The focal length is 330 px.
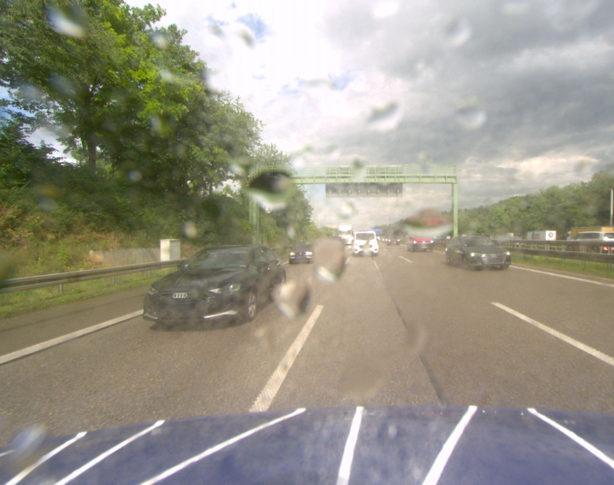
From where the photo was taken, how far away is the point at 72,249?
16.0m

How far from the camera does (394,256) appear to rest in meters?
24.5

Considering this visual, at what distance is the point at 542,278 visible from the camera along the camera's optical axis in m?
10.3

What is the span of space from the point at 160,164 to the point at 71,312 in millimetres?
18151

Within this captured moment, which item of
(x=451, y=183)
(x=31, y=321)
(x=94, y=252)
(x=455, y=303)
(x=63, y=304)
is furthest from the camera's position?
(x=451, y=183)

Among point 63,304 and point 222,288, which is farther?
point 63,304

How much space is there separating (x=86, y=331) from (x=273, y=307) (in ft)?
11.7

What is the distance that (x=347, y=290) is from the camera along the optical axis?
33.7 feet

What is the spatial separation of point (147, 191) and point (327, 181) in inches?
613

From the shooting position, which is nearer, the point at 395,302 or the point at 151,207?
the point at 395,302

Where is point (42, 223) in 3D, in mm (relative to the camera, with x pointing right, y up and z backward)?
(-10711, 812, -15905)

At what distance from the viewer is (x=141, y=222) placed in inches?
850

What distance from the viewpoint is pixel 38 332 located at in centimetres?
745

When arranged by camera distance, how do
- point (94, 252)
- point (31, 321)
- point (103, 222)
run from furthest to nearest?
1. point (103, 222)
2. point (94, 252)
3. point (31, 321)

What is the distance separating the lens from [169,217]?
24.7 m

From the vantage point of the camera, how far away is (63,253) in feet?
48.9

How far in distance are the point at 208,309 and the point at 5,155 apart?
16797 mm

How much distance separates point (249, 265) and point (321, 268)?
10286 millimetres

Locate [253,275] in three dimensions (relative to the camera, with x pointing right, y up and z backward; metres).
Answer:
(-1.02, -0.68, -7.12)

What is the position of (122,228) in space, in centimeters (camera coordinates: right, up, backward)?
(-968, 76, -2005)

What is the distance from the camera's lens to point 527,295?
7819mm

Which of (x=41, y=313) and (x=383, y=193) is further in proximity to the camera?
(x=383, y=193)

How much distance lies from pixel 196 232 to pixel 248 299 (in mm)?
20139
